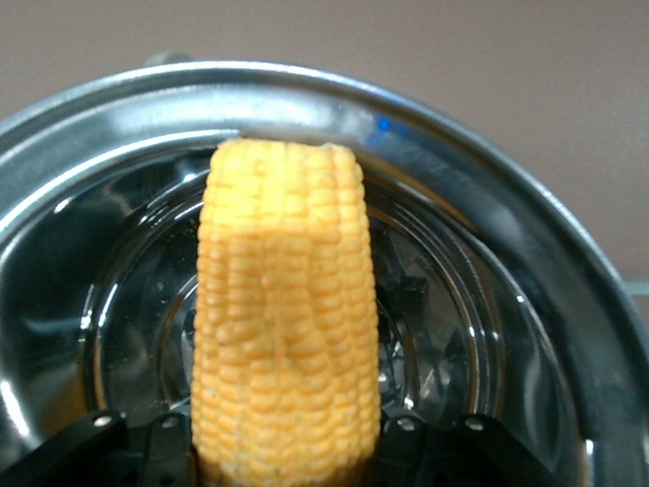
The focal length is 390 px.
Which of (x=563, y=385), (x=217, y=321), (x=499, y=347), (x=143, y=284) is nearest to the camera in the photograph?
(x=217, y=321)

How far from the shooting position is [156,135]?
10.8 centimetres

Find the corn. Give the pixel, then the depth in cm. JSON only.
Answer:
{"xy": [285, 316], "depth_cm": 9.5}

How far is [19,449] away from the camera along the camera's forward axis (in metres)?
0.142

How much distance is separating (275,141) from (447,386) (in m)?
0.124

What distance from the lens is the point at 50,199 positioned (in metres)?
0.117

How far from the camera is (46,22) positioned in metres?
0.233

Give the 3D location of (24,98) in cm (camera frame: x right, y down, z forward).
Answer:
(-18.4, -8.9, 23.6)

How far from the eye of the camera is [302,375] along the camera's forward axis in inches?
3.75

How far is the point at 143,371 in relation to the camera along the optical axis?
0.562 ft

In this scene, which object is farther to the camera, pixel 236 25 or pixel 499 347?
pixel 236 25

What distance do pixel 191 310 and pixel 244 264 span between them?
9.1 cm

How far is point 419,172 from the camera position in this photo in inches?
4.22

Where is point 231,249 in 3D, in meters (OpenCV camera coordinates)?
(-0.023, 0.001, 0.094)

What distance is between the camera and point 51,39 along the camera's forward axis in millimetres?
233

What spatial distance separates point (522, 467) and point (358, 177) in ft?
0.265

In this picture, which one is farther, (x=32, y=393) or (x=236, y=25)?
(x=236, y=25)

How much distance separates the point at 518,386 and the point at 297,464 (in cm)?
9.1
